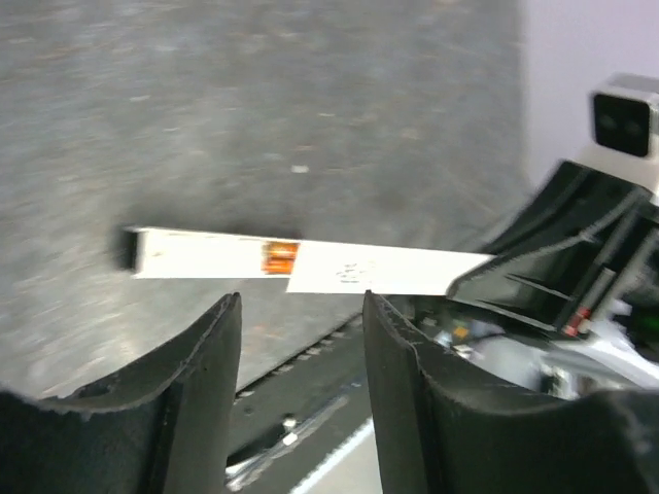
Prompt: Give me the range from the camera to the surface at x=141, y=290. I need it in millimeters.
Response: 275 mm

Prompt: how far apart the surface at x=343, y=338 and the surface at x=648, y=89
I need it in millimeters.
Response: 294 mm

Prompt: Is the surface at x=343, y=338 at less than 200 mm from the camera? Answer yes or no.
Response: no

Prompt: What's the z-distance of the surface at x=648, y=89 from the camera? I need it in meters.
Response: 0.267 m

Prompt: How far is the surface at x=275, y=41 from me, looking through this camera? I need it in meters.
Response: 0.329 m

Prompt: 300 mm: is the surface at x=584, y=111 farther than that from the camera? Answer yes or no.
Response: yes

